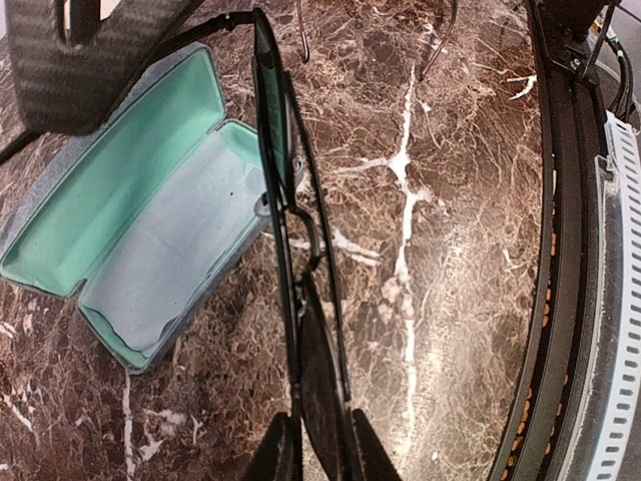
Query: does the surface at 589,87 sit closer to the lens than the surface at 517,226 does
Reply YES or NO.
Result: NO
Query: Quick one: depth of the surface at 521,16?
Result: 28.1 cm
Query: What's the extra depth of the surface at 546,154 beyond the surface at 433,427?
Result: 5.3 cm
Query: What's the range from the camera to the surface at 214,79?
Result: 18.2 cm
Query: How far is the surface at 474,298 from where the picture was taken?
Result: 19.2 cm
Query: Please determine how far apart the surface at 214,79 and the surface at 521,16 are.
Result: 34.9 cm
